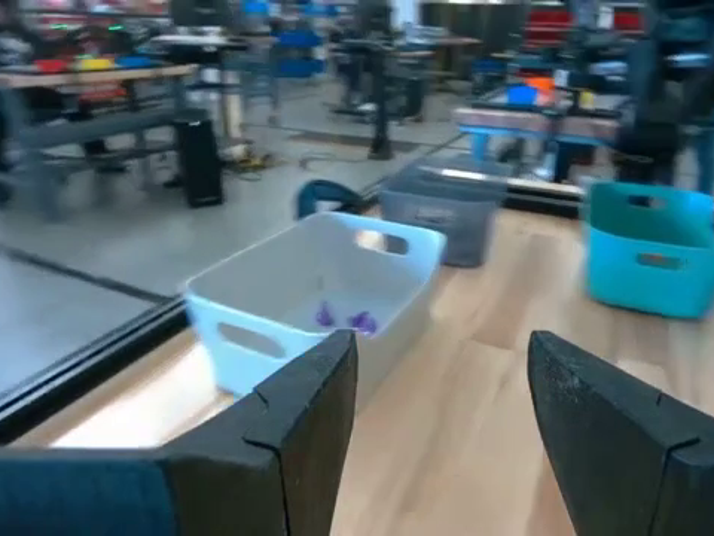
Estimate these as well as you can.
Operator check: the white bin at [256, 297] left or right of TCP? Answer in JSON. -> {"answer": "left"}
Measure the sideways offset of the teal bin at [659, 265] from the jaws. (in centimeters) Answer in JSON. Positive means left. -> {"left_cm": -23.1}
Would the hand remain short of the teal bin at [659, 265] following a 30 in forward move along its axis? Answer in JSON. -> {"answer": false}
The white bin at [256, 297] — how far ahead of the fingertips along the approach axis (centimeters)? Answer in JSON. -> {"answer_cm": 28.4}
